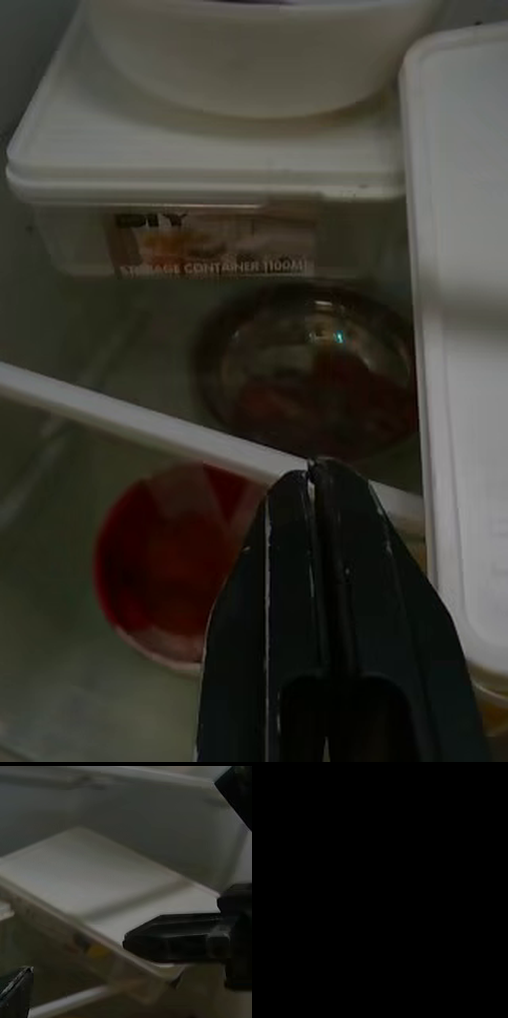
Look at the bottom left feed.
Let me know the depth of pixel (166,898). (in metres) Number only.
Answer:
0.418
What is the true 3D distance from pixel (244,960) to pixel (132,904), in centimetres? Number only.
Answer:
19.1
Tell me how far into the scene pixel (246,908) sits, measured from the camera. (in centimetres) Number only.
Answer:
21.3
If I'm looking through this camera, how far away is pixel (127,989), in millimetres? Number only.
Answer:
362
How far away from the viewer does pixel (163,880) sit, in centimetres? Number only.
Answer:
44.3
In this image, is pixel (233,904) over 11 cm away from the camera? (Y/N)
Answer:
Y
